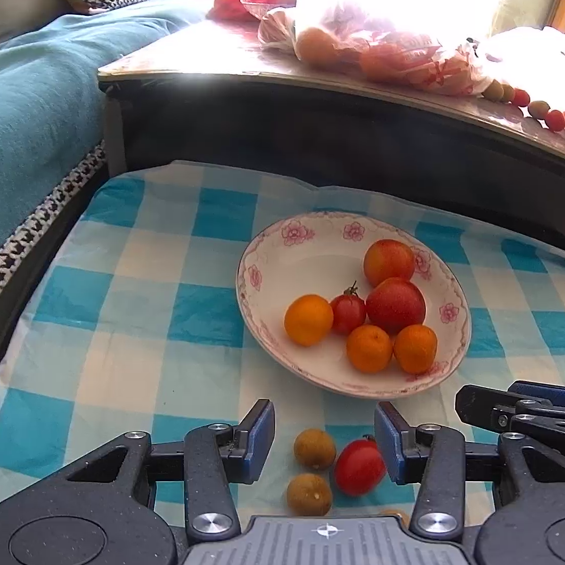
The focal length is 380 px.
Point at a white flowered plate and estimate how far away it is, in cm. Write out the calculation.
Location: (278, 262)
Opposite edges: (244, 252), (464, 357)
Apparent size = √((464 − 244)² + (357 − 252)²) = 244 px
Actual size ≈ 18.3 cm
Depth = focal length × actual size / apparent size = 380 × 18.3 / 244 = 28.5 cm
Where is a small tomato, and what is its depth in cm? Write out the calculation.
Location: (348, 313)
Opposite edges: (333, 315), (365, 314)
Apparent size = √((365 − 333)² + (315 − 314)²) = 32 px
Actual size ≈ 2.4 cm
Depth = focal length × actual size / apparent size = 380 × 2.4 / 32 = 28.5 cm
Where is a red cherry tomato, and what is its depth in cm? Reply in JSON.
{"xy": [360, 467], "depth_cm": 21.3}
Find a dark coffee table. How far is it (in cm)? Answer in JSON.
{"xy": [380, 131], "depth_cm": 31.0}
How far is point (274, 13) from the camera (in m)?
0.299
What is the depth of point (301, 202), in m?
0.358
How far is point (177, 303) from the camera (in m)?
0.282
